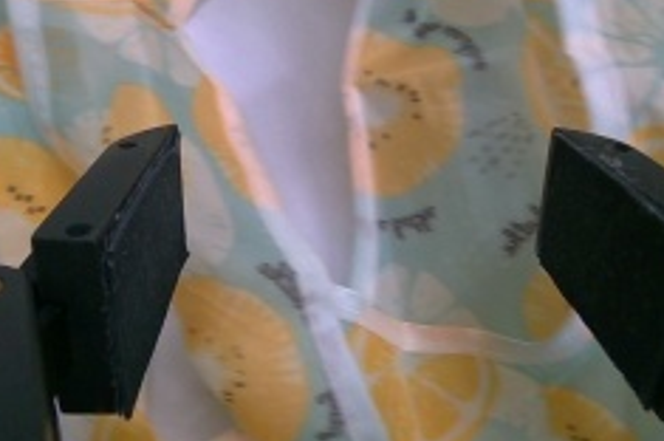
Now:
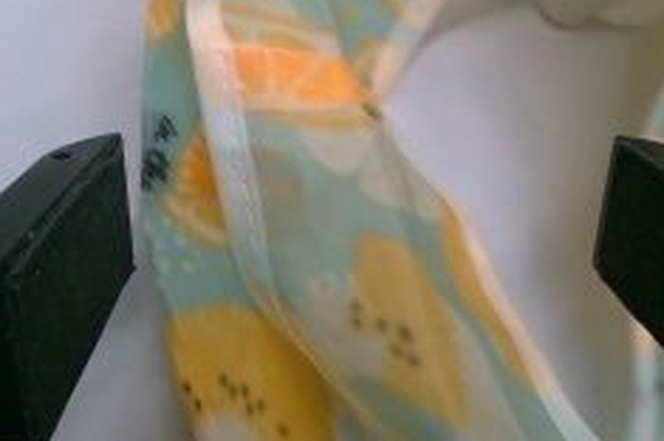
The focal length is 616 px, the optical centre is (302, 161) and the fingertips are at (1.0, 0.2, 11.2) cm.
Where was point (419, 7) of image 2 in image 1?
out of view
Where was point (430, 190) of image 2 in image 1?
[193, 69]
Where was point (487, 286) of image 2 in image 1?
[232, 137]
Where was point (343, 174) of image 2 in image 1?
[108, 43]
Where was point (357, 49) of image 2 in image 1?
out of view
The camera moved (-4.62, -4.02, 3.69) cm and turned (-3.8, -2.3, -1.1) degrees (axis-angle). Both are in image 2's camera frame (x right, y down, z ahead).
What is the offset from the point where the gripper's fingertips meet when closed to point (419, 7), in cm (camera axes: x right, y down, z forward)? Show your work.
In image 1: out of view, so can't triangulate
Depth by eye ≈ 13.9 cm
Right of the camera = (x - centre x) × depth / focal length = (419 - 302) × 13.9 / 616 = 2.6 cm
Down from the camera = (y - centre y) × depth / focal length = (7 - 161) × 13.9 / 616 = -3.5 cm
Offset = (right, down, depth) - fingertips = (2.6, -3.5, 13.9) - (1.0, 0.2, 11.2) = (1.6, -3.7, 2.7) cm
Is that point where the fingertips would close? no
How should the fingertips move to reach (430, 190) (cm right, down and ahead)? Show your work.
In image 1: (193, 69)
Lens distortion: small
Without the rotation = (193, 69) rotated by (3.8, 2.3, 1.1) degrees = (219, 26)
Disparity in x = 219 - 430 = -211 px
Pixels from centre = 219 - 302 = -83 px
Depth = (focal length × move right - pixels from centre × move ahead) / disparity = (616 × (-4.62) - (-83) × 3.69) / (-211) = (-2845.92 - (-306.27)) / (-211) = -2539.65 / (-211) = 12.0 cm
Right of the camera = (x - centre x) × depth / focal length = (430 - 302) × 12.0 / 616 = 2.5 cm
Down from the camera = (y - centre y) × depth / focal length = (190 - 161) × 12.0 / 616 = 0.6 cm
Offset = (right, down, depth) - fingertips = (2.5, 0.6, 12.0) - (1.0, 0.2, 11.2) = (1.5, 0.4, 0.8) cm
Is that point where the fingertips would close? maybe
